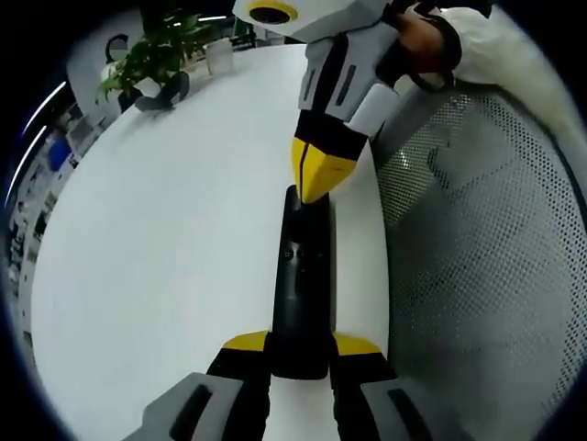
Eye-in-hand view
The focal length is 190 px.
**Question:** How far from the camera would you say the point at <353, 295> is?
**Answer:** 5.5 in.

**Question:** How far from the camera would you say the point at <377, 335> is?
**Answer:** 4.9 in.

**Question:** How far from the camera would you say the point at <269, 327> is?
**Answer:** 5.1 in.

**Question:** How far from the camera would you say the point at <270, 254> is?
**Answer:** 6.2 in.

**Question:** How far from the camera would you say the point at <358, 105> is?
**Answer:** 3.2 in.

